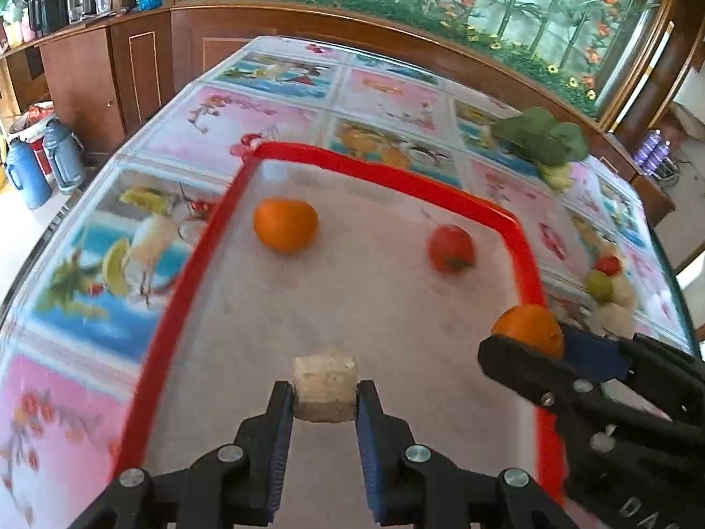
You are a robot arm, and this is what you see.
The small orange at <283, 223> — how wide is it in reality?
The small orange at <283, 223> has a width of 3.5 centimeters.

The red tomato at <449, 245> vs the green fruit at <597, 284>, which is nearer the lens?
Of the red tomato at <449, 245> and the green fruit at <597, 284>, the one in front from the camera's view is the red tomato.

